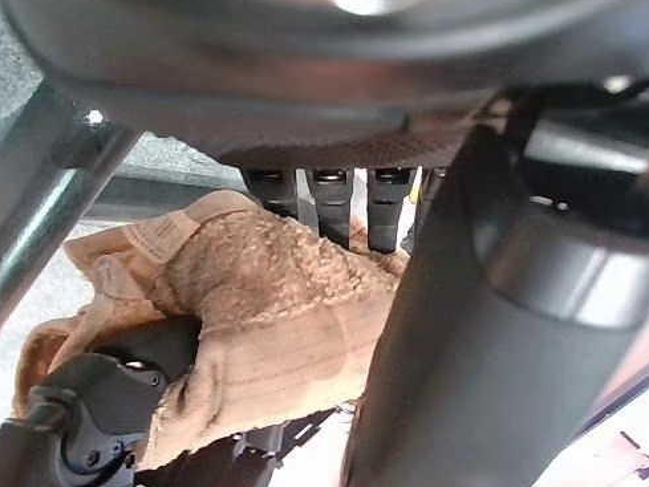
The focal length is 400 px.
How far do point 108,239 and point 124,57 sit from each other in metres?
0.109

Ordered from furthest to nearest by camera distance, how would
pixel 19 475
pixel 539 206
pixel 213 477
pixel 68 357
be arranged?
1. pixel 213 477
2. pixel 68 357
3. pixel 19 475
4. pixel 539 206

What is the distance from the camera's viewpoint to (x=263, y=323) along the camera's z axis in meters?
0.135

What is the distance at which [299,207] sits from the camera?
0.153 metres

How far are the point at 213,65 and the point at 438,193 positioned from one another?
0.116 feet

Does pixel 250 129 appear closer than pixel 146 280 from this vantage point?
Yes

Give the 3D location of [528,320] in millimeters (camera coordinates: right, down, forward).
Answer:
(26, 10, 49)

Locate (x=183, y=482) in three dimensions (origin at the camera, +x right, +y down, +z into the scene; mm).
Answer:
(-61, 104, 171)

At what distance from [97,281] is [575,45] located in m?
0.141

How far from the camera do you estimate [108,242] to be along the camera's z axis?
0.480 feet

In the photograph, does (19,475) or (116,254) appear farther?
(116,254)

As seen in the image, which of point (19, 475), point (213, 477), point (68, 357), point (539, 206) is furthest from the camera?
point (213, 477)

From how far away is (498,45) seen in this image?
0.046m

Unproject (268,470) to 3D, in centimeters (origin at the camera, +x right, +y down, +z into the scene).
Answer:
(-2.6, 10.8, 18.4)

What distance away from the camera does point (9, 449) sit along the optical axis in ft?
0.317

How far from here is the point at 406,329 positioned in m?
0.064

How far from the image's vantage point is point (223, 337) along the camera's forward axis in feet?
0.432

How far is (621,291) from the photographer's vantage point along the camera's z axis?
46 mm

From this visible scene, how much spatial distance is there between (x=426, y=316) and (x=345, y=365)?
0.284 ft

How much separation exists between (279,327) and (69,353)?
6.3 centimetres

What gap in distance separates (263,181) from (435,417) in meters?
0.089

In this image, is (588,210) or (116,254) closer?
(588,210)

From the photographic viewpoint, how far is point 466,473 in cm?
6.4
